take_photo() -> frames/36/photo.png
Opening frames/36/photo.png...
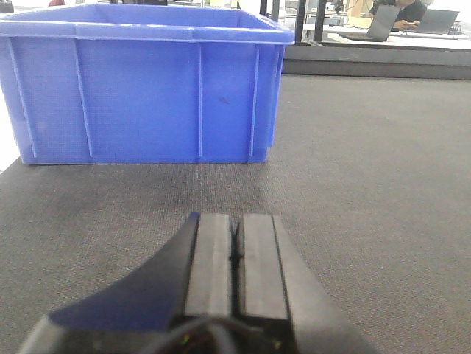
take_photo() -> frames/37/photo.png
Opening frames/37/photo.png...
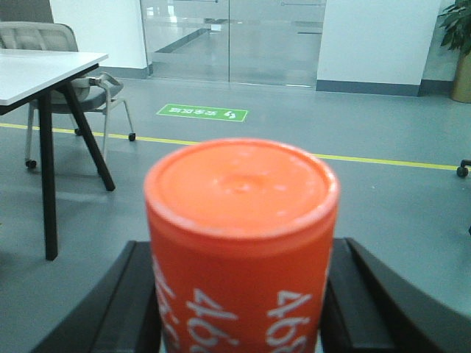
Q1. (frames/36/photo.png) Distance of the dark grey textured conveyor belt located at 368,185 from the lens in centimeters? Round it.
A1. 45

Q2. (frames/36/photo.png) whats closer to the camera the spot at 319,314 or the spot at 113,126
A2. spot at 319,314

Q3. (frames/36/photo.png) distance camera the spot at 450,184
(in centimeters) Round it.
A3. 47

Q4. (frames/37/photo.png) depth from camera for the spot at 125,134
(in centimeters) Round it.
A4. 277

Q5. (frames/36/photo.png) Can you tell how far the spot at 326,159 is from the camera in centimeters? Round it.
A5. 52

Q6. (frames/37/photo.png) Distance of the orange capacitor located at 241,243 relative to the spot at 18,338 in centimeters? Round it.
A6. 150

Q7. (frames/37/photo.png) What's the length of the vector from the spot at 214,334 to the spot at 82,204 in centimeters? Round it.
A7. 205

